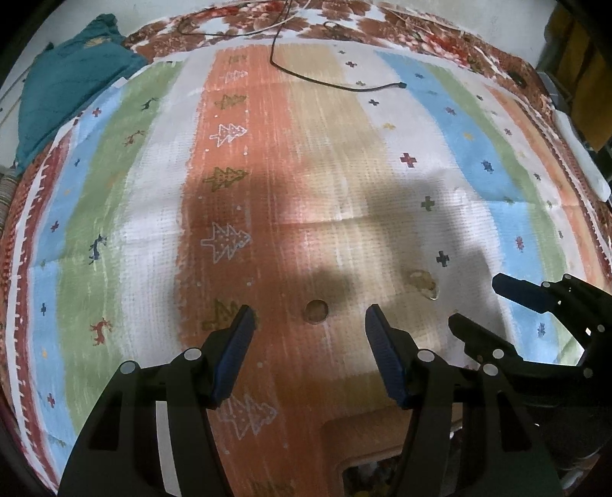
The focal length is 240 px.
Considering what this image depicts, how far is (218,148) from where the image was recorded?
0.703ft

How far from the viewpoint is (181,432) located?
41 mm

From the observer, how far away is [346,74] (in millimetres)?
285

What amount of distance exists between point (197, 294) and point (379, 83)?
0.373 m

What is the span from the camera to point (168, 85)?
0.257 meters

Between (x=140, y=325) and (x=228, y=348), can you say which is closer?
(x=228, y=348)

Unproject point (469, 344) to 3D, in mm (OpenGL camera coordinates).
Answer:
(93, -54, -107)

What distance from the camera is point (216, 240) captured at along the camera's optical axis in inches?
7.11

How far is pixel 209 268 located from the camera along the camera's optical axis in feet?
0.563

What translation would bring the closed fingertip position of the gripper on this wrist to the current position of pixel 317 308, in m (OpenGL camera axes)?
(0.006, -0.007, -0.041)

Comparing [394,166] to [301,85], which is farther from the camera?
[301,85]

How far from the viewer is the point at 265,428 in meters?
0.130

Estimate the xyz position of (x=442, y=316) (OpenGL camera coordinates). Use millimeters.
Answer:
(115, -56, -176)

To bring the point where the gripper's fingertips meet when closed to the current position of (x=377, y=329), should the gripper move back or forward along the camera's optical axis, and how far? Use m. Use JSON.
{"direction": "back", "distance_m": 0.030}

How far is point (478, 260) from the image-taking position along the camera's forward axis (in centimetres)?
19.4

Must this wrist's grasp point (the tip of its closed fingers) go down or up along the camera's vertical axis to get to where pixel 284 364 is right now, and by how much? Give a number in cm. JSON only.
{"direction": "down", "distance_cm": 4.4}

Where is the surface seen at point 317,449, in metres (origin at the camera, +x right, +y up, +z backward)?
(0.005, -0.146, -0.129)

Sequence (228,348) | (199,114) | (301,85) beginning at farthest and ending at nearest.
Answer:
(301,85) → (199,114) → (228,348)

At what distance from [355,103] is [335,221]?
18.3 cm

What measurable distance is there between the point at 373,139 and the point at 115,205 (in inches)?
11.32

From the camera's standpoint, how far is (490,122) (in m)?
0.301

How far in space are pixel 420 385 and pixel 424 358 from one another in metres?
0.011

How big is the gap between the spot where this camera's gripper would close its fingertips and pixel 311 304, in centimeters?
4.2

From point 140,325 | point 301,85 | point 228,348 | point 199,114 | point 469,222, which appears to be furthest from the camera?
point 301,85

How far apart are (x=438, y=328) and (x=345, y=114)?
9.91 inches

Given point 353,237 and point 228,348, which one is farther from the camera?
point 353,237

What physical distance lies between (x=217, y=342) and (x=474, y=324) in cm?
14.0
